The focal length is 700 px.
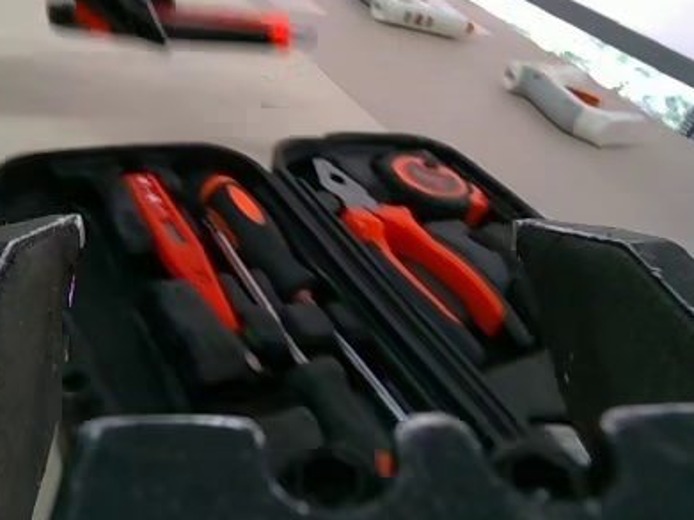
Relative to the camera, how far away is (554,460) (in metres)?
0.054

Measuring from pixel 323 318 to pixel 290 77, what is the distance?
0.303 m

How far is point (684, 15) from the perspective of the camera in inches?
35.61

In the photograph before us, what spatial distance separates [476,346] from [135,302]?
14.2 centimetres

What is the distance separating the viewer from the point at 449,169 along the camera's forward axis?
0.435 m

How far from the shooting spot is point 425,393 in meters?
0.280

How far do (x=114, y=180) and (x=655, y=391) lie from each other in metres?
0.285

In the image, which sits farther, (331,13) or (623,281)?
(331,13)

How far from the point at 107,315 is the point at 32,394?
7.93 inches

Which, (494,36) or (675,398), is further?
(494,36)

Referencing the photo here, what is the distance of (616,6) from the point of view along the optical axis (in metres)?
0.952

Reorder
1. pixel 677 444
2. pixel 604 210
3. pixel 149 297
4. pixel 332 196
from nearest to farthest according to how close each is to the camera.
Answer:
pixel 677 444 → pixel 149 297 → pixel 332 196 → pixel 604 210

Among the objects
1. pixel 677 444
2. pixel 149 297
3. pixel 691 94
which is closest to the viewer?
pixel 677 444

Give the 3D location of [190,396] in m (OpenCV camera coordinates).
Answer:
(-0.056, 0.049, 0.252)

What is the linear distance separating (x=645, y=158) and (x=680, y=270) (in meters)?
0.626

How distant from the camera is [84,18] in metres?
0.361

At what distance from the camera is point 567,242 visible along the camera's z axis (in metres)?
0.091

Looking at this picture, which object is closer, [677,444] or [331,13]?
[677,444]

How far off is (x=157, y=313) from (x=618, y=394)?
21.6 centimetres

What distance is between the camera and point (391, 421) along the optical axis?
0.875ft

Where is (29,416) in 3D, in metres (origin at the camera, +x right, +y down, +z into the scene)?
(-0.034, 0.017, 0.073)

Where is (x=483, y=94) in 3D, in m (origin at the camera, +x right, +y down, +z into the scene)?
(0.125, -0.153, 0.657)

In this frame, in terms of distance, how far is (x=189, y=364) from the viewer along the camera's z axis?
0.255 meters
